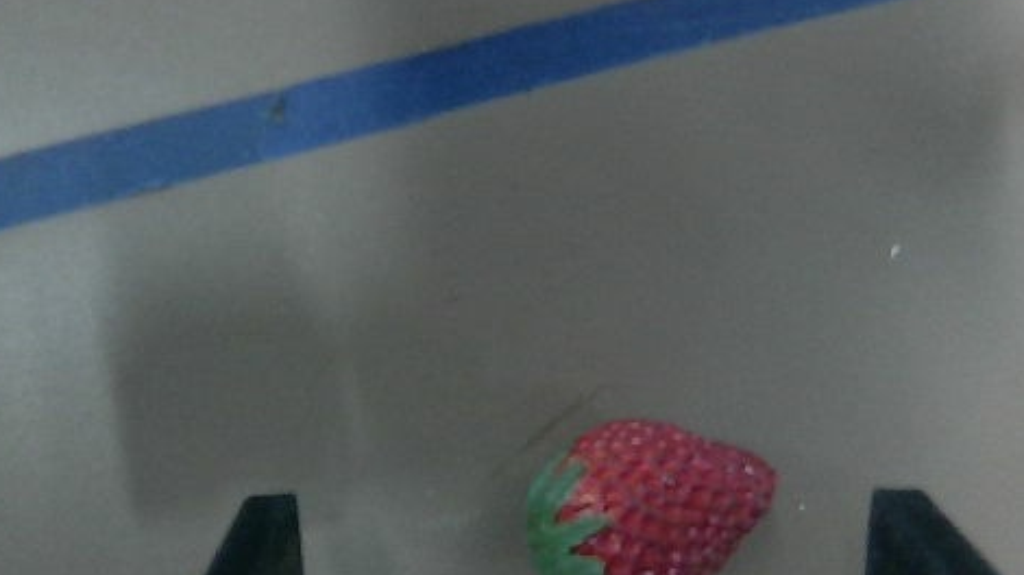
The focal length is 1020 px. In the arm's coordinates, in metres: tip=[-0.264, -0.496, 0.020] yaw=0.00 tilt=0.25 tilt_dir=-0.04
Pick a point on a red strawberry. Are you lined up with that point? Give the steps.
Red strawberry: at (635, 517)
Going straight down, the gripper lands at: (583, 526)
Offset right in the picture ≈ 0.005 m
Offset up in the picture ≈ 0.005 m
Picture right, in the arm's axes = (cos(yaw), sin(yaw)) = (cos(0.00), sin(0.00)) = (1.000, 0.000)
Picture up, in the arm's axes = (-sin(yaw), cos(yaw)) = (0.000, 1.000)
Move = offset right · picture right + offset up · picture up = 0.005 · (1.000, 0.000) + 0.005 · (0.000, 1.000) = (0.005, 0.005) m
New position = tip + move = (-0.264, -0.496) + (0.005, 0.005) = (-0.259, -0.491) m
Distance to move = √(0.005² + 0.005²) = 0.007 m
Lined up (within 0.02 m)? 0.007 < 0.02, so yes
